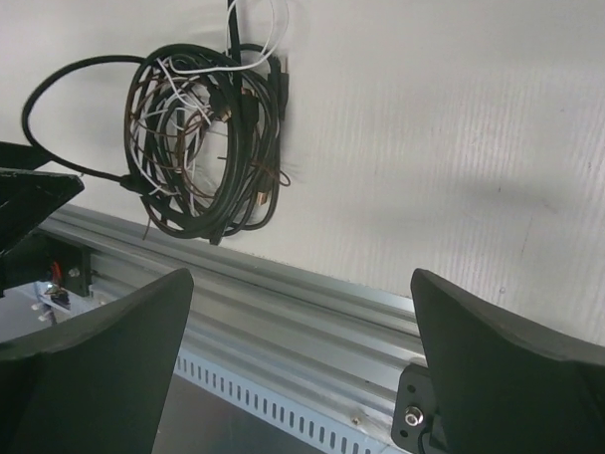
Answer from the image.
How far does the camera sit from pixel [13, 28], in cm?
Answer:
About 49.4 centimeters.
Who's farther from the camera here, pixel [536, 205] or pixel [114, 417]?
Answer:
Pixel [536, 205].
How far is pixel [167, 328] from where the picture was taken, in cm?
Answer:
About 12.2 centimeters.
whats closer to the camera pixel [164, 270] or pixel [516, 168]
Answer:
Pixel [516, 168].
Camera distance of pixel [457, 221], in cm?
Answer:
About 25.6 centimeters.
Determine the distance from pixel [114, 417] to pixel [164, 270]. Give it in cm.
Answer:
About 35.1 centimeters.
